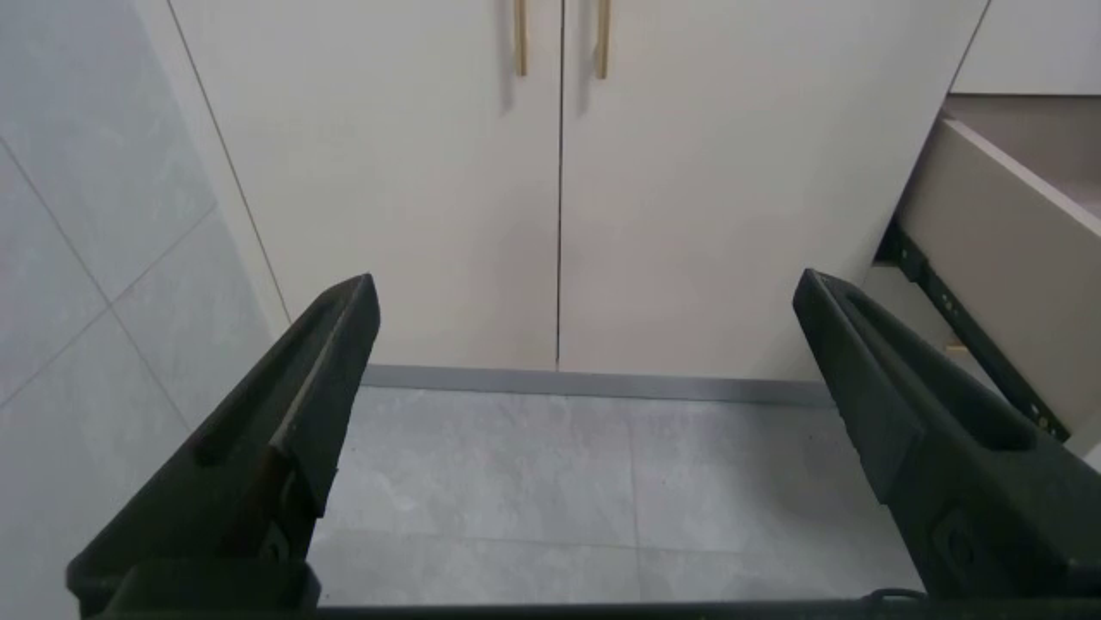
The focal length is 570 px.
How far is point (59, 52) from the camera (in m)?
0.505
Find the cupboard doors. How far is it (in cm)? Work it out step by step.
Location: (394, 173)
Edge pixels: (241, 184), (558, 184)
Size in pixels = 558 - 241 = 317 px
Physical size ≈ 40.2 cm
Distance = focal length * physical size / size in pixels = 570 * 40.2 / 317 = 72.3 cm
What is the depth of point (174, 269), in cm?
66.4
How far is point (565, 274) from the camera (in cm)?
79.0
